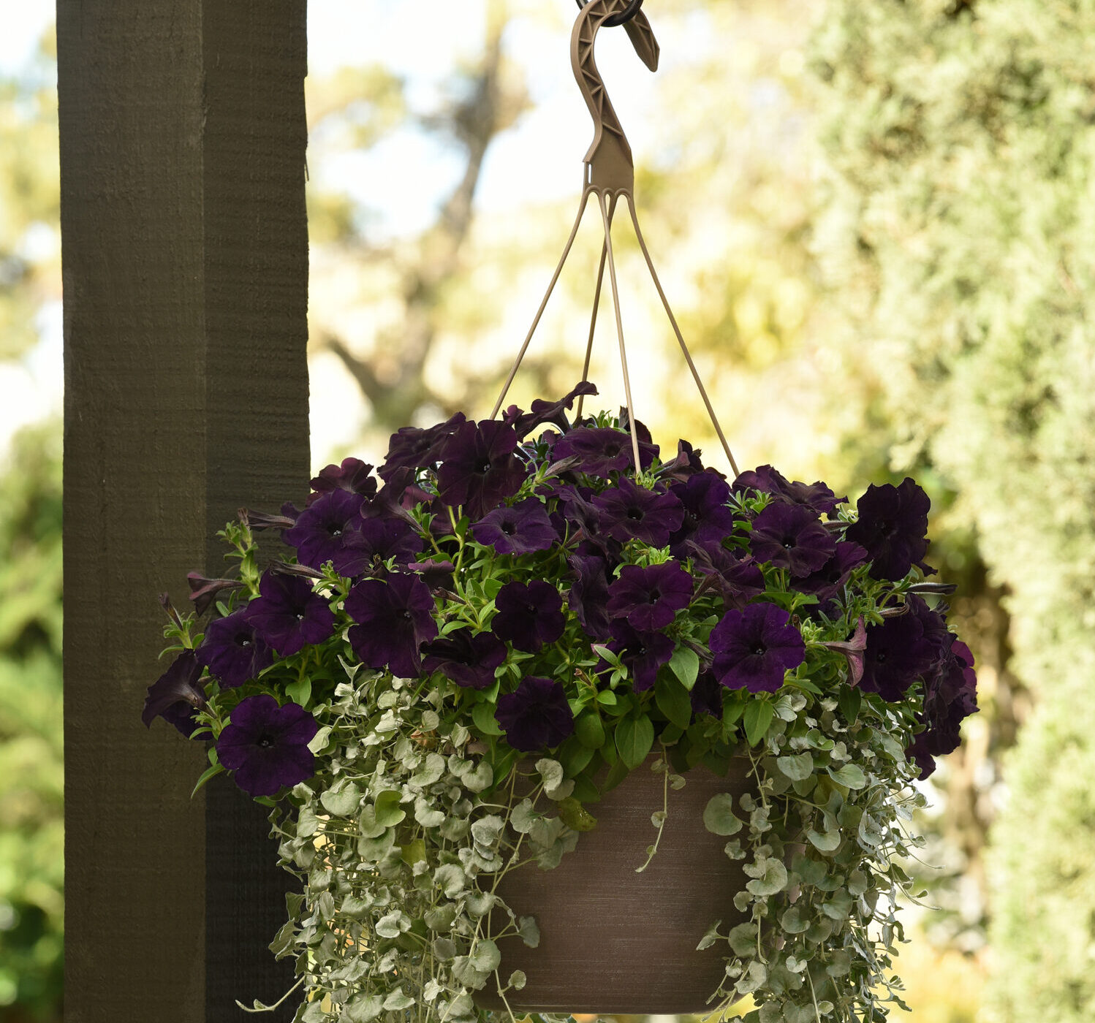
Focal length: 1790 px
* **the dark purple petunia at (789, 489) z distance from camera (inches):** 46.4
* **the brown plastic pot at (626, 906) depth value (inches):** 42.4
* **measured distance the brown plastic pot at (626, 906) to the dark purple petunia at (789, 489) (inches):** 11.6
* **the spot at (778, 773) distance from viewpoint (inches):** 42.0
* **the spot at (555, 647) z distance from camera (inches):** 42.1
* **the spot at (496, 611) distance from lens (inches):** 41.5
